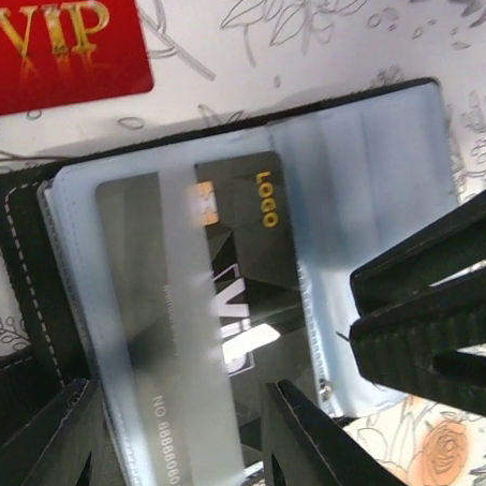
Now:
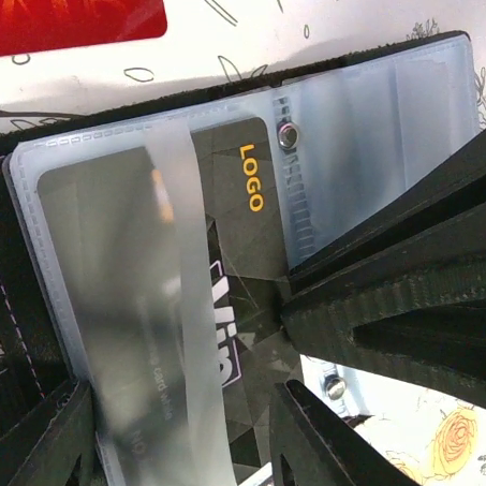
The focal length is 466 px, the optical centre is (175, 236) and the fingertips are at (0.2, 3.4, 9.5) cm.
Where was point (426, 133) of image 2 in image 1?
[398, 165]
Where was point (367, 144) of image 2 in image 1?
[342, 174]
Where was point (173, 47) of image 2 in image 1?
[159, 100]
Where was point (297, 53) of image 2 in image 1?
[270, 100]
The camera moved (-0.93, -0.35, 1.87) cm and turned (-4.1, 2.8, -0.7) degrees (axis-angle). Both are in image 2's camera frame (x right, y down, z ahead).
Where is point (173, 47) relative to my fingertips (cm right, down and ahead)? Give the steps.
In image 1: (159, 100)
Lens distortion: small
Without the rotation = (159, 100) rotated by (4.1, -2.8, 0.7) degrees = (137, 62)
Disparity in x = 137 - 173 = -36 px
Pixels from centre = 137 - 175 = -38 px
Depth = (focal length * move right - pixels from centre * move ahead) / disparity = (466 * (-0.93) - (-38) * 1.87) / (-36) = (-433.38 - (-71.06)) / (-36) = -362.32 / (-36) = 10.1 cm
Right of the camera = (x - centre x) * depth / focal length = (173 - 175) * 10.1 / 466 = 0.0 cm
Down from the camera = (y - centre y) * depth / focal length = (47 - 236) * 10.1 / 466 = -4.1 cm
Offset = (right, down, depth) - fingertips = (0.0, -4.1, 10.1) - (0.2, 3.4, 9.5) = (-0.2, -7.5, 0.6) cm
Is that point where the fingertips would close? no
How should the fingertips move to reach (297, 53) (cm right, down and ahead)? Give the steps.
In image 1: (270, 100)
Lens distortion: small
Without the rotation = (270, 100) rotated by (4.1, -2.8, 0.7) degrees = (250, 65)
Disparity in x = 250 - 297 = -47 px
Pixels from centre = 250 - 175 = 75 px
Depth = (focal length * move right - pixels from centre * move ahead) / disparity = (466 * (-0.93) - 75 * 1.87) / (-47) = (-433.38 - 140.25) / (-47) = -573.63 / (-47) = 12.2 cm
Right of the camera = (x - centre x) * depth / focal length = (297 - 175) * 12.2 / 466 = 3.2 cm
Down from the camera = (y - centre y) * depth / focal length = (53 - 236) * 12.2 / 466 = -4.8 cm
Offset = (right, down, depth) - fingertips = (3.2, -4.8, 12.2) - (0.2, 3.4, 9.5) = (3.0, -8.2, 2.7) cm
Is that point where the fingertips would close? no
